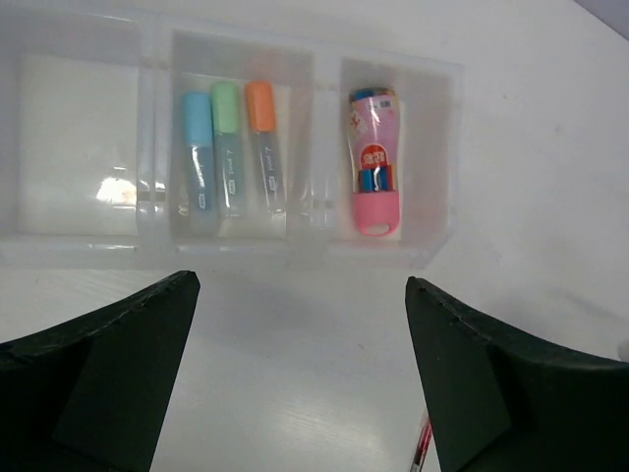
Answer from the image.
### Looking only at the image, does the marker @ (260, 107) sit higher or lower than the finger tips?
Higher.

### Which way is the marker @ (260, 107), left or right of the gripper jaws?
Left.

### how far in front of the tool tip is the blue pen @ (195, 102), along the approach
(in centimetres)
20.5 cm.

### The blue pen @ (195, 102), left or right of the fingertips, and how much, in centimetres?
9.4 cm left.

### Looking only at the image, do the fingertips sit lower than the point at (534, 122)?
Yes.

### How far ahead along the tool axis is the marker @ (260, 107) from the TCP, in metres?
0.217 m.

